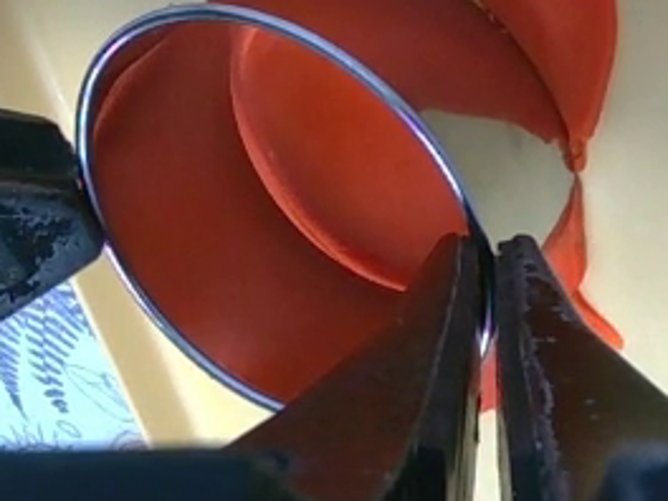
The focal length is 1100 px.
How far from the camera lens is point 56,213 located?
0.561 feet

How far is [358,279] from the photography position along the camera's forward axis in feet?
0.65

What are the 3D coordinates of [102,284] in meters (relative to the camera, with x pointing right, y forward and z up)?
(-0.051, 0.258, -0.007)

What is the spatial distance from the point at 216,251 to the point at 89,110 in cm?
3.6

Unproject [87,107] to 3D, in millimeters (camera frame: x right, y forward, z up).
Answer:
(-36, 169, 22)

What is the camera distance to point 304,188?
19.7 centimetres

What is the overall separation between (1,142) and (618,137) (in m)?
0.10

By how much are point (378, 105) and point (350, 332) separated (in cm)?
4.0

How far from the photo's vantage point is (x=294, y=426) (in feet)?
0.28

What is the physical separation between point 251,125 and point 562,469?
130 millimetres

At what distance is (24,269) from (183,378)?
10.5 cm

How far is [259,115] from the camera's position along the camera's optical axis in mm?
193

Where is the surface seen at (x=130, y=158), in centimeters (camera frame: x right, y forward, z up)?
(-3.2, 18.1, 1.5)

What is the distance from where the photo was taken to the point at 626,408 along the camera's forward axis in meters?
0.09

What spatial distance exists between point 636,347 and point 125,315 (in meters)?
0.13

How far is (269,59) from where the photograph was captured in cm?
18.7

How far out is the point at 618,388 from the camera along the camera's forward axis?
9.0 centimetres

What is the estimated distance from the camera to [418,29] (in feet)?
0.50
